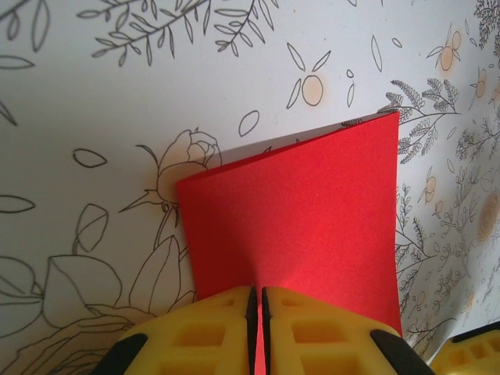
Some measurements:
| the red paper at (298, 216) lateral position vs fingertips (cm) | right: 1.3 |
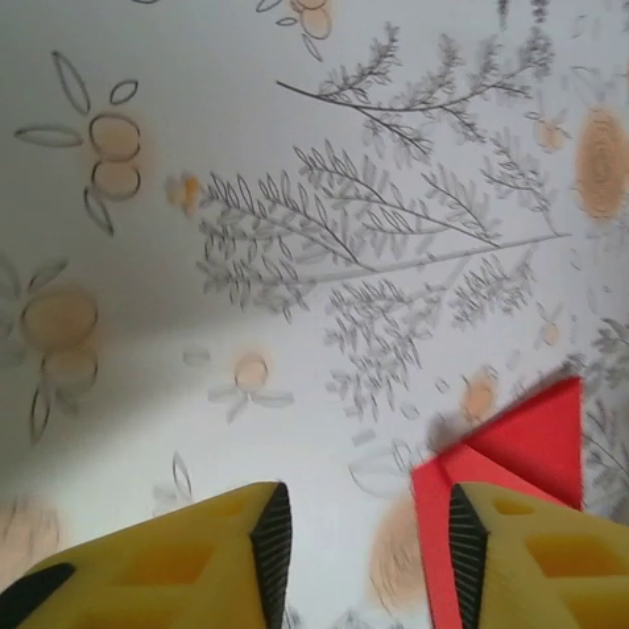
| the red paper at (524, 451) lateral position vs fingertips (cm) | right: 6.0 |
